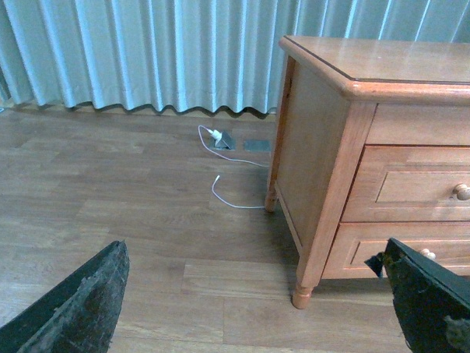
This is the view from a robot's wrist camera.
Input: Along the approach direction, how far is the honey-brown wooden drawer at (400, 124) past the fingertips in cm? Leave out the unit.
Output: 34.1
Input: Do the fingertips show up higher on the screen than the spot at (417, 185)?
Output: no
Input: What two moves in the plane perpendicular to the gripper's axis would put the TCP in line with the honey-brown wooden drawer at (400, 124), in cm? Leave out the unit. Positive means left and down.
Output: -24.2, 6.7
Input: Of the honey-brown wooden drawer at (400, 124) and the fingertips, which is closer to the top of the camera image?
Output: the honey-brown wooden drawer at (400, 124)
